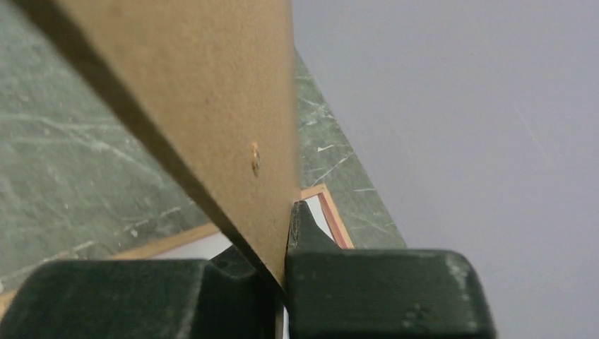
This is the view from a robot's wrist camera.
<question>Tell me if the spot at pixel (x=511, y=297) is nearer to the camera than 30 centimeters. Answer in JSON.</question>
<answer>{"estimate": false}</answer>
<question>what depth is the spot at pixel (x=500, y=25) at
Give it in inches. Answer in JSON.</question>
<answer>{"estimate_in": 16.7}</answer>
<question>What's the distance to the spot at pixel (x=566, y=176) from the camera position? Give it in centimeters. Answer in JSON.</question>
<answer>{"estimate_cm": 42.3}</answer>
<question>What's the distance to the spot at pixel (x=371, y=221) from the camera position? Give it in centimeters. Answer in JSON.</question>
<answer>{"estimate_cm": 61.6}</answer>
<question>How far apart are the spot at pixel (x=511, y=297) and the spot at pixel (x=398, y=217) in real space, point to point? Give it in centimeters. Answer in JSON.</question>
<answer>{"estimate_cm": 23.3}</answer>
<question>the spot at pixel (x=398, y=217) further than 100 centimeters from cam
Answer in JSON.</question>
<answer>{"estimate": false}</answer>
